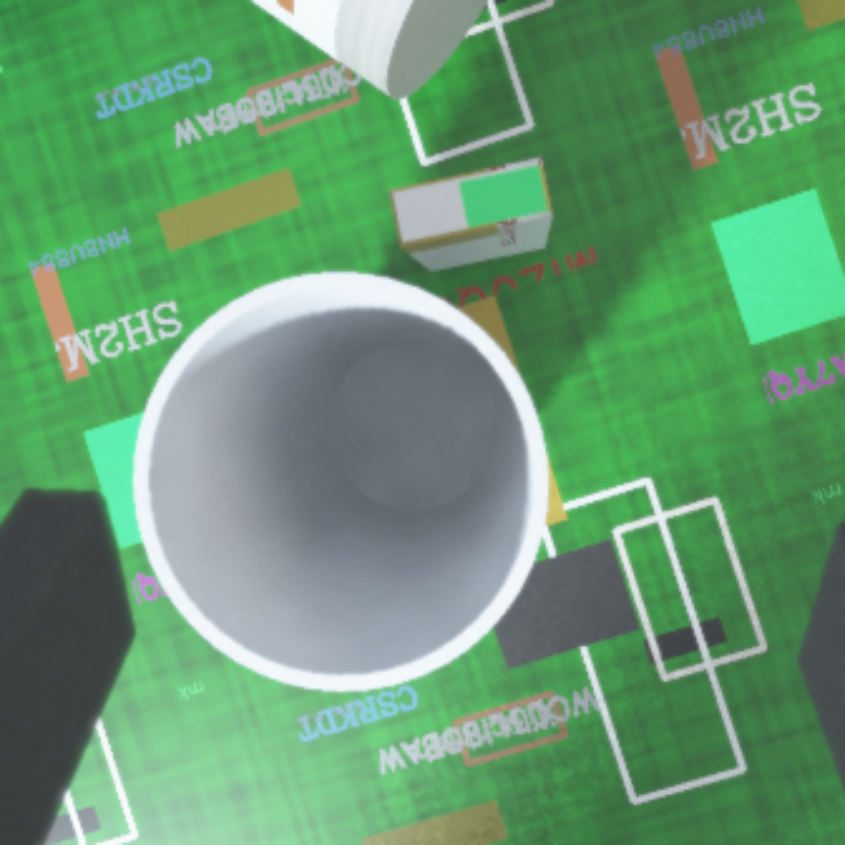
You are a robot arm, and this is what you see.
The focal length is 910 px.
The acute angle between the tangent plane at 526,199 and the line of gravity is 90°.
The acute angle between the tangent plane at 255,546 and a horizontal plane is 87°.
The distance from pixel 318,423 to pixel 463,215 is 3.3 inches.
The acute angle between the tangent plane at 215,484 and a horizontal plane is 87°.
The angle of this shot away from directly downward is 8°.
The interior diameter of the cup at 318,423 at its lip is 2.5 inches.
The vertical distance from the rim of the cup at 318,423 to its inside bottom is 4.0 inches.
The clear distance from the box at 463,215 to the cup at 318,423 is 0.4 inches.
